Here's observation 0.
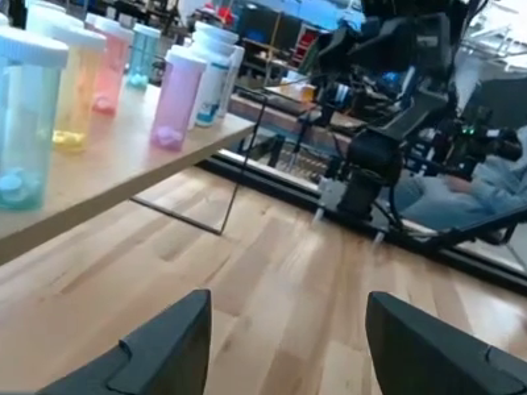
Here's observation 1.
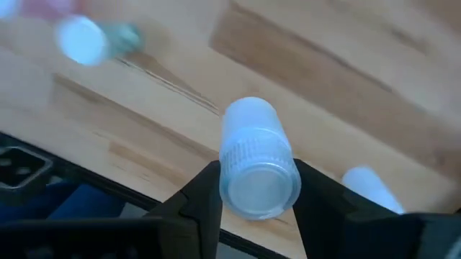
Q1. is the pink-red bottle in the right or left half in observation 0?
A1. left

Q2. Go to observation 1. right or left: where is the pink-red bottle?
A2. left

